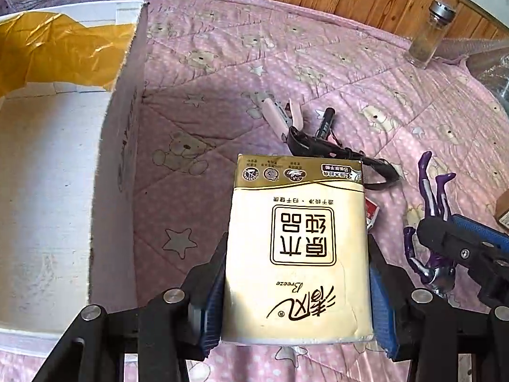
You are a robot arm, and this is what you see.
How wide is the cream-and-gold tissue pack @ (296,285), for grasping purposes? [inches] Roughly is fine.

2 in

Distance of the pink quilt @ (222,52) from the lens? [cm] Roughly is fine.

43 cm

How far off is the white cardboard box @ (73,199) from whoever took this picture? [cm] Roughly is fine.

21 cm

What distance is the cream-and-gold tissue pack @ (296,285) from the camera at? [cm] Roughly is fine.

9 cm

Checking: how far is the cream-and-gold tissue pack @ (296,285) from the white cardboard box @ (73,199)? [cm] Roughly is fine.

23 cm

